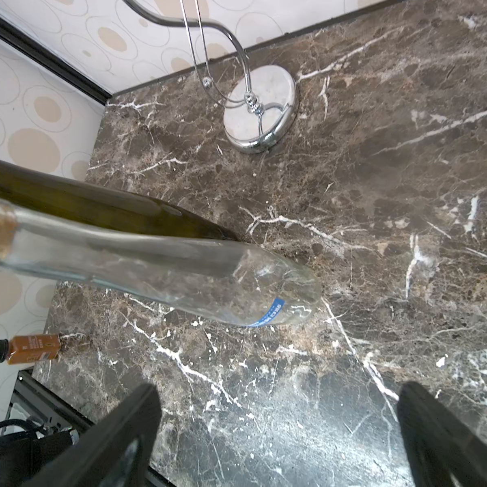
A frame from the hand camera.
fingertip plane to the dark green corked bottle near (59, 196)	0.165 meters.
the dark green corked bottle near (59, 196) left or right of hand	Left.
